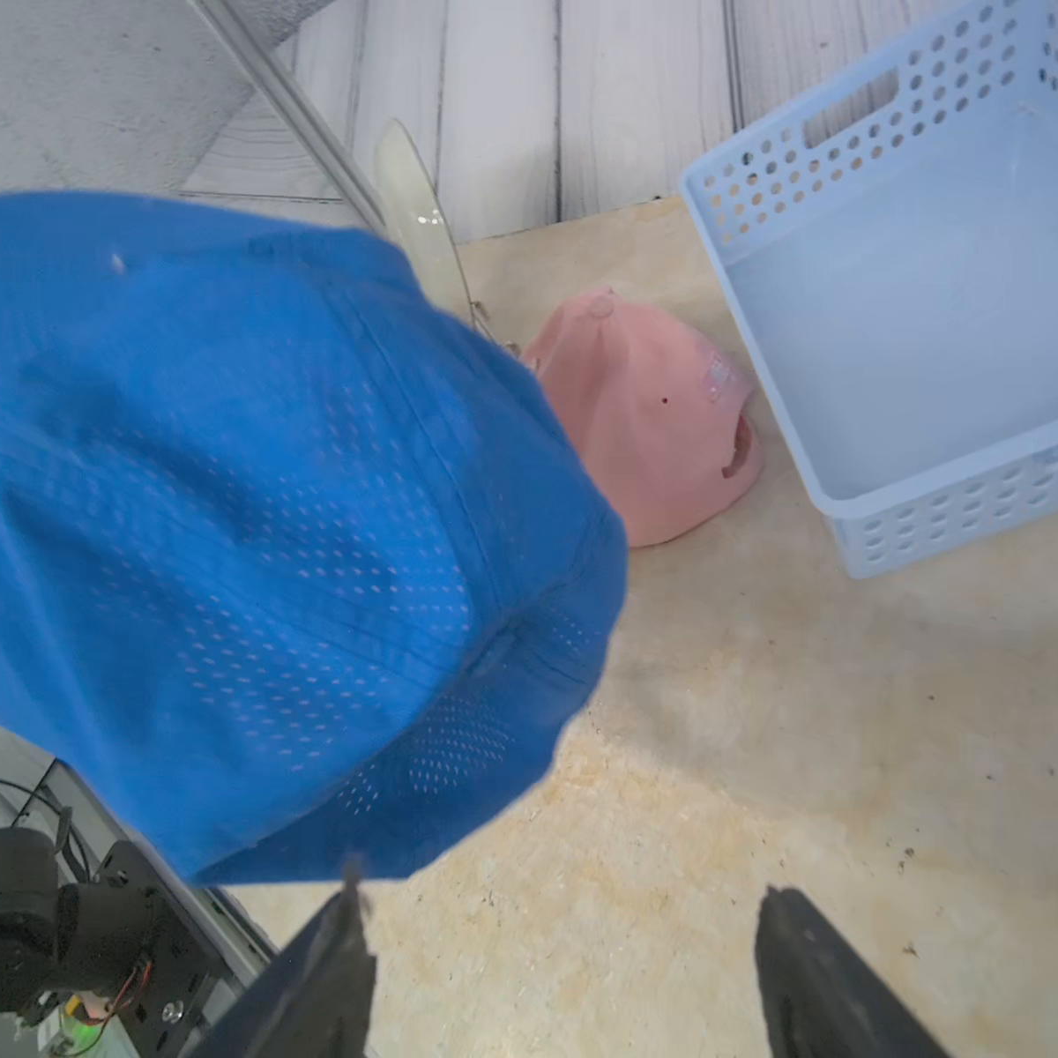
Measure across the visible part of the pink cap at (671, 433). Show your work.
Real size ≈ 14.8 cm
Opposite edges: (588, 292), (719, 513)
Apparent size = √((719 − 588)² + (513 − 292)²) = 257 px
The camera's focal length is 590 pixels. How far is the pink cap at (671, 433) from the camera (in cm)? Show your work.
Distance from the camera = focal length × real size / apparent size = 590 × 14.8 / 257 = 34.0 cm
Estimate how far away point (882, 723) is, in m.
0.281
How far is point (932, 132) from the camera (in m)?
0.413
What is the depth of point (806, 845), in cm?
27.6
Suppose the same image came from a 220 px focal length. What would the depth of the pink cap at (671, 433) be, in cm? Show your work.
Distance from the camera = focal length × real size / apparent size = 220 × 14.8 / 257 = 12.7 cm
